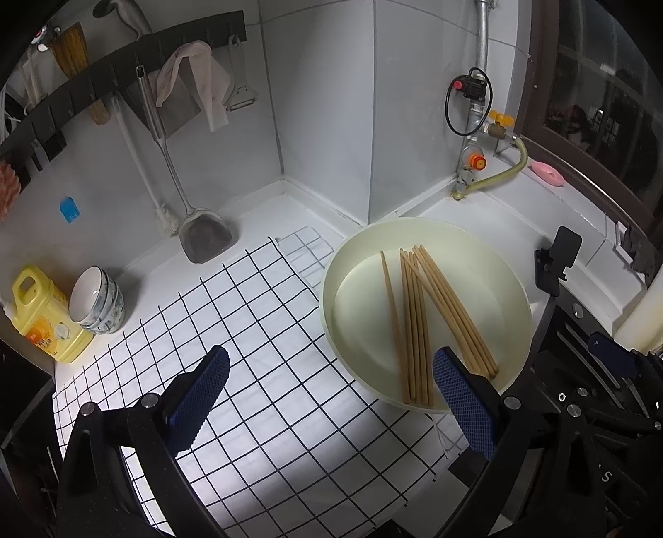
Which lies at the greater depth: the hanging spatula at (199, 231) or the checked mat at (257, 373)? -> hanging spatula
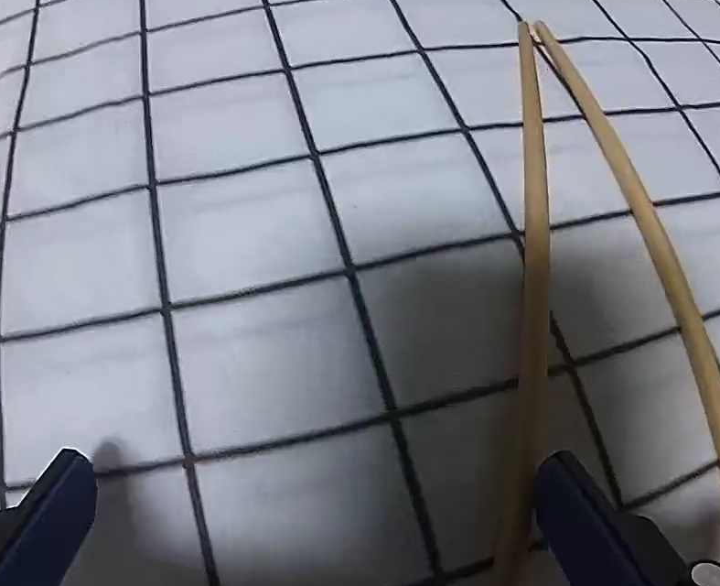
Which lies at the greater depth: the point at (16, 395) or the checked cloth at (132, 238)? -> checked cloth at (132, 238)
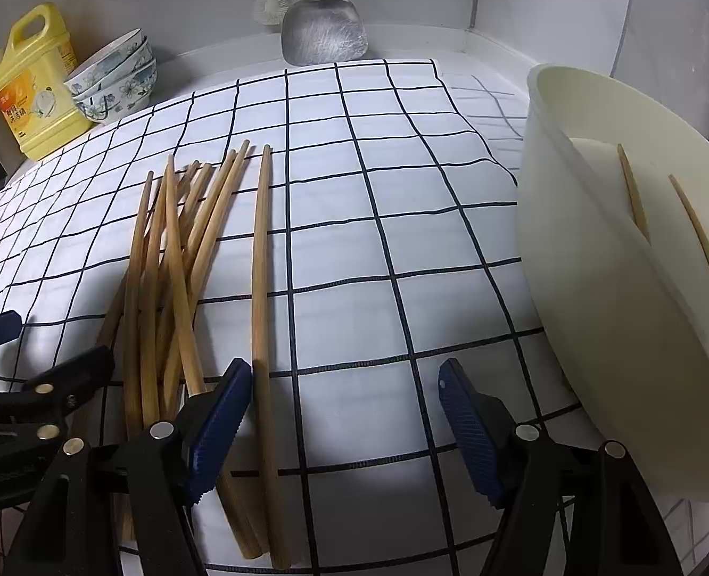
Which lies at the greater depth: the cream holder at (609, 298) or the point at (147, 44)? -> point at (147, 44)
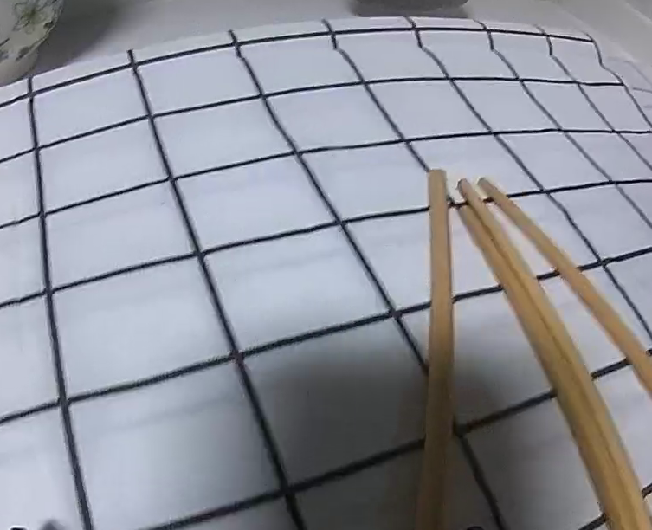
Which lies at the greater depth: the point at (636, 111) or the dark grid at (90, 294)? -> point at (636, 111)
